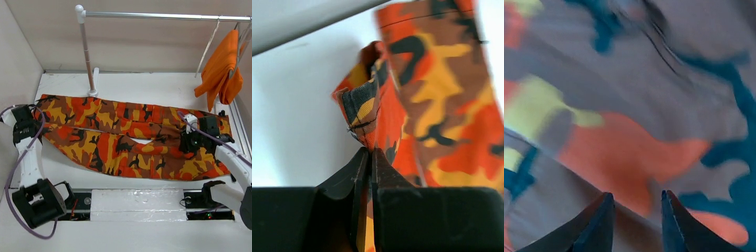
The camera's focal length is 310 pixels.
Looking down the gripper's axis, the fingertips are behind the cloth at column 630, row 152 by 0.03 m.
